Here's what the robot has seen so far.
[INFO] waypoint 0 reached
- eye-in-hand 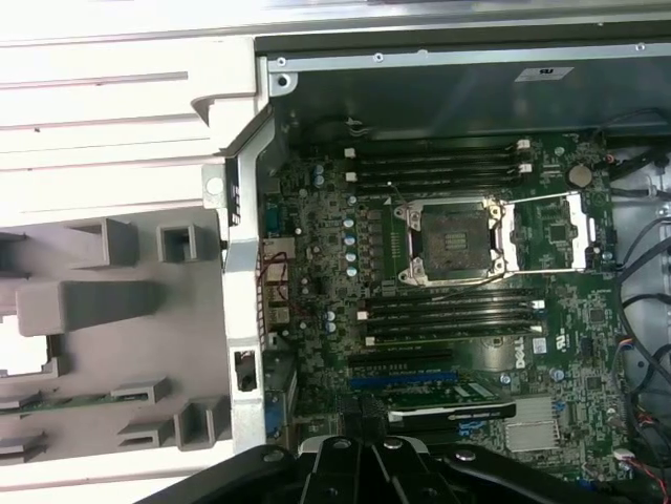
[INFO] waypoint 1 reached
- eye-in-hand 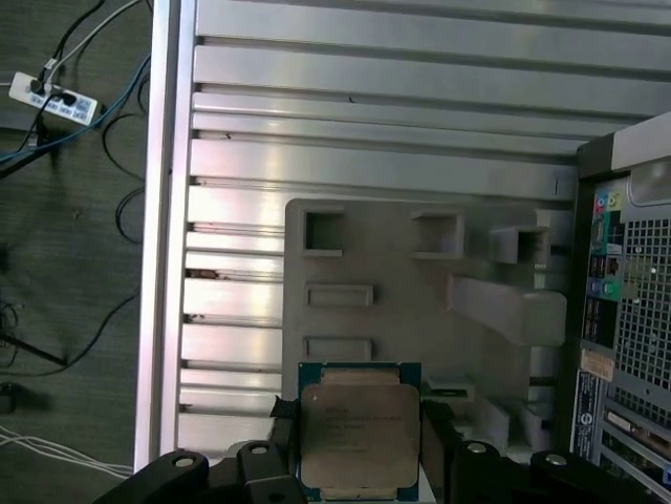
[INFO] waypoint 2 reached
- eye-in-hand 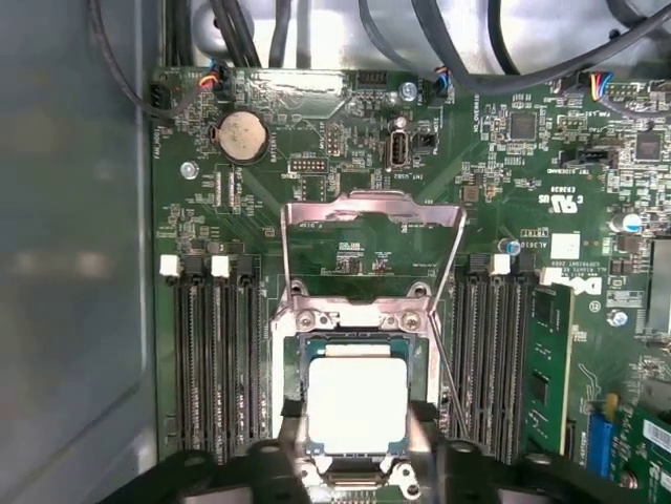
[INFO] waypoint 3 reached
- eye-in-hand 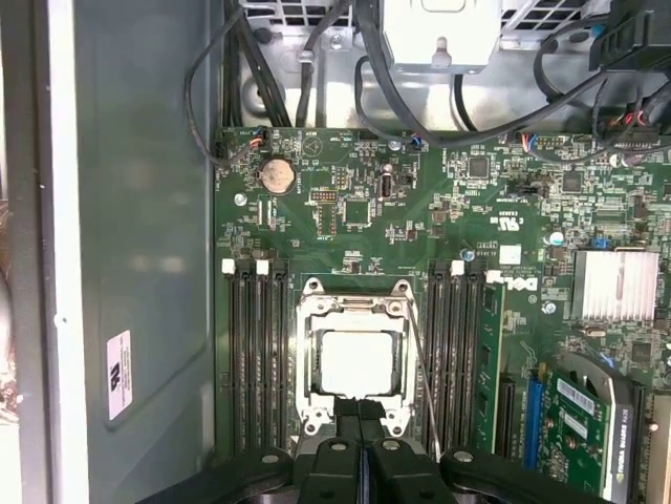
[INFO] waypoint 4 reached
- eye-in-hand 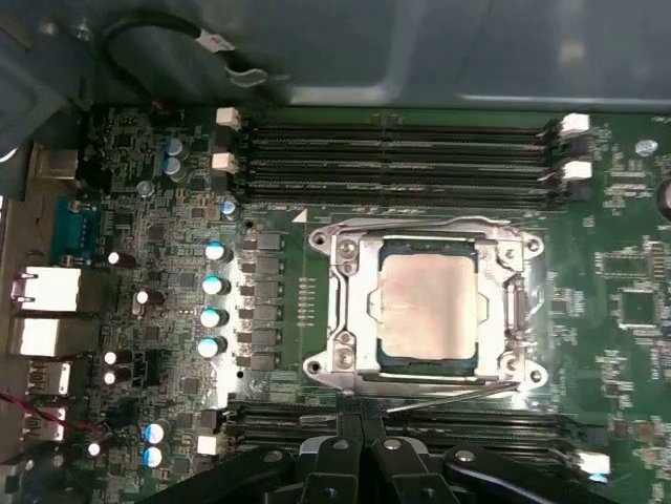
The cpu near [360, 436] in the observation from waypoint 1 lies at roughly 15 centimeters from the camera.
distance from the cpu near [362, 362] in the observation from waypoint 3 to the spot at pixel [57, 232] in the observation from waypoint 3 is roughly 19 centimeters
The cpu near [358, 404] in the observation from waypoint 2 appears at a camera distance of 18 centimeters.
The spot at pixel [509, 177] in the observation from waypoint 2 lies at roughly 19 centimeters from the camera.
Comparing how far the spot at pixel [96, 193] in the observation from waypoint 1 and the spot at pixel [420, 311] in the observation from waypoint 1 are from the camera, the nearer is the spot at pixel [420, 311] in the observation from waypoint 1.
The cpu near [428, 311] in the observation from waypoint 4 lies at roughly 17 centimeters from the camera.
